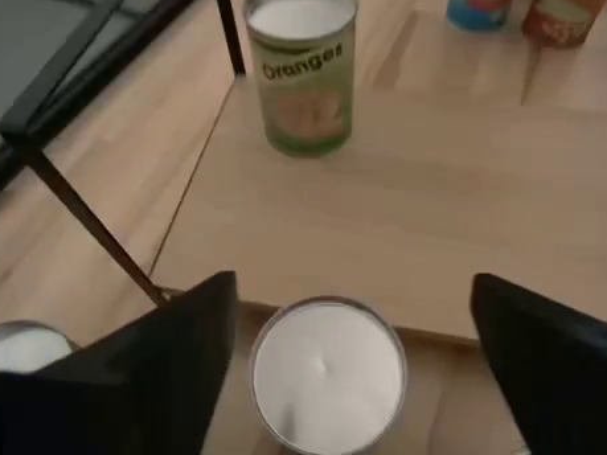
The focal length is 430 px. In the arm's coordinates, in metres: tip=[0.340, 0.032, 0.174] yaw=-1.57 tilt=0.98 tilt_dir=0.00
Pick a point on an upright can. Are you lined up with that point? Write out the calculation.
Upright can: at (327, 371)
Where the gripper would land if lowered straight down: (348, 391)
Error right in the picture ≈ -0.009 m
Error up in the picture ≈ 0.009 m
Picture right, in the arm's axes = (cos(yaw), sin(yaw)) = (cos(-1.57), sin(-1.57)) = (0.001, -1.000)
Picture up, in the arm's axes = (-sin(yaw), cos(yaw)) = (1.000, 0.001)
Move = error right × picture right + error up × picture up = -0.009 × (0.001, -1.000) + 0.009 × (1.000, 0.001) = (0.009, 0.009) m
Goal = tip + move = (0.340, 0.032) + (0.009, 0.009) = (0.349, 0.041) m
Distance to move = √(0.009² + 0.009²) = 0.013 m
Lined up (within 0.02 m)? 0.013 < 0.02, so yes
